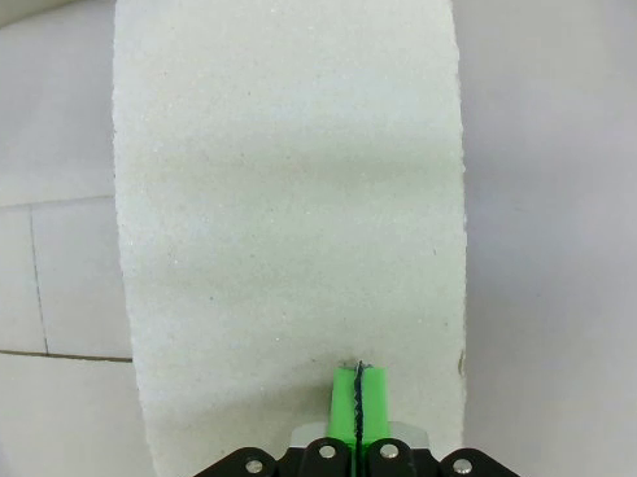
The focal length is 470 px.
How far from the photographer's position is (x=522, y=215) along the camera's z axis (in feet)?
0.743

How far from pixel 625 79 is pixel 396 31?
170 mm

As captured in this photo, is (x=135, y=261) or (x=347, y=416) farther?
(x=135, y=261)

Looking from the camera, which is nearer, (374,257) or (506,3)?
(374,257)

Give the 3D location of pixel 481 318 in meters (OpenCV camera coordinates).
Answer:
(0.085, 0.041, 0.233)

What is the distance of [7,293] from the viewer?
0.248 m

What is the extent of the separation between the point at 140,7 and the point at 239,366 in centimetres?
12.3

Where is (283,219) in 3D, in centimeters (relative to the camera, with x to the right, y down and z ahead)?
(-1.0, -0.6, 14.1)

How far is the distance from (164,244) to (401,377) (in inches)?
3.40

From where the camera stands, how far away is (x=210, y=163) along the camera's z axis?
0.141 metres

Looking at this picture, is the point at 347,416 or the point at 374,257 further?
the point at 374,257

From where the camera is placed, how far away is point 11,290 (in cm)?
24.7

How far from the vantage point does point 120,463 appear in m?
0.261

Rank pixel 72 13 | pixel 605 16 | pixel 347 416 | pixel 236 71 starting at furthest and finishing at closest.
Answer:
pixel 72 13 > pixel 605 16 > pixel 236 71 > pixel 347 416

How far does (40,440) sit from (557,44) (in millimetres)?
406

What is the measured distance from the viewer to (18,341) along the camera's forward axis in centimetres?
25.1

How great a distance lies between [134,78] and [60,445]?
257 millimetres

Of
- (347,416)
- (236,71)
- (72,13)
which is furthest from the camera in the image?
(72,13)

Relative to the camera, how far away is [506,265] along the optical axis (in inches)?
9.03

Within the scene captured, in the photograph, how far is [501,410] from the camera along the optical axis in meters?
0.236

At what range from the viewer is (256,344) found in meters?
0.145

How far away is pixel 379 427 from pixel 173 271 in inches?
3.14

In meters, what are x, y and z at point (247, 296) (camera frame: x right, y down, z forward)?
(-0.022, 0.018, 0.144)
